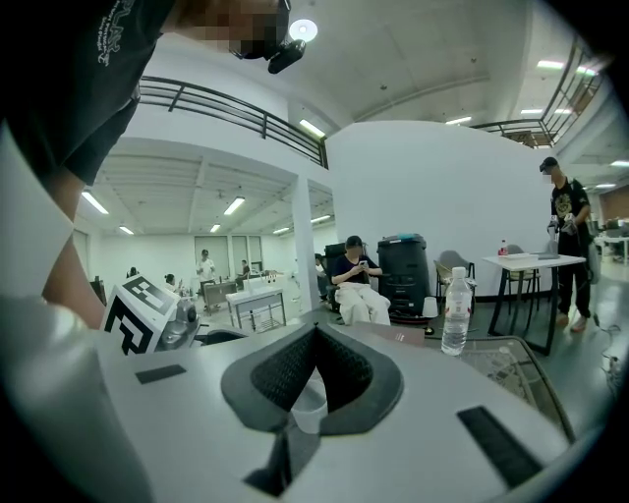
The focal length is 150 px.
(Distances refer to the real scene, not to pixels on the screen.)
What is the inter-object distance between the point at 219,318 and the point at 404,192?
14.423ft

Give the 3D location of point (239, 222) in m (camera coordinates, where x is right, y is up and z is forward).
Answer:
(-2.749, 0.997, 4.958)

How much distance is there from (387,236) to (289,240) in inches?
171.57

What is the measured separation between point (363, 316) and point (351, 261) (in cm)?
66.6

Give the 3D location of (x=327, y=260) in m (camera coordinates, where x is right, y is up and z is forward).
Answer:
(0.146, -0.132, 1.837)

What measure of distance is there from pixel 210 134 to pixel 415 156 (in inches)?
119.27

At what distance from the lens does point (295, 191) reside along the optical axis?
2478 mm

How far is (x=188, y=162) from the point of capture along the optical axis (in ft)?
5.748

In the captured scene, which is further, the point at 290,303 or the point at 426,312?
the point at 290,303

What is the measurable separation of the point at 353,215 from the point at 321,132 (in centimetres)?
431.0

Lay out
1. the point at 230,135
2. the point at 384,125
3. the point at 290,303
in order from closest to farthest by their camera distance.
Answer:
the point at 230,135, the point at 384,125, the point at 290,303

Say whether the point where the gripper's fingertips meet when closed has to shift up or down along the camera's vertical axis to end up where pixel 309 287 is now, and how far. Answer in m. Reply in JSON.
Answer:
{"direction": "down", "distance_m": 0.546}

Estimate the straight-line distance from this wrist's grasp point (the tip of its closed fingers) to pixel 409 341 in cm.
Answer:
39.7

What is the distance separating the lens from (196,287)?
466.7cm

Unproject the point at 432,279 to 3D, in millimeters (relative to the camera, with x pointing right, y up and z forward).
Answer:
(1766, -443, 1895)

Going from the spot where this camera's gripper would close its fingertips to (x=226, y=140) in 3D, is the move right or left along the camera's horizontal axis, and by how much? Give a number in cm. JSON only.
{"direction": "left", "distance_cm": 117.9}

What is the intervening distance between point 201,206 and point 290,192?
98.69 inches

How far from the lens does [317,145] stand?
3.144 metres

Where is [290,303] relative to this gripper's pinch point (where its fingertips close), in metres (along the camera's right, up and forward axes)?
(-0.691, -1.393, 3.807)

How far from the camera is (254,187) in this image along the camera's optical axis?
306.7 centimetres

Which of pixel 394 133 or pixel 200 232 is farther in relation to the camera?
pixel 200 232

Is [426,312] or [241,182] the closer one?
[426,312]

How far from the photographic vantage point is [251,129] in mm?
2008

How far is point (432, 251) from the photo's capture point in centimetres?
190.2

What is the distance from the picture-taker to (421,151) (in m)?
1.866

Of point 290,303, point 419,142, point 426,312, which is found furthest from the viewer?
point 290,303

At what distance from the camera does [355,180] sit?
269.5cm
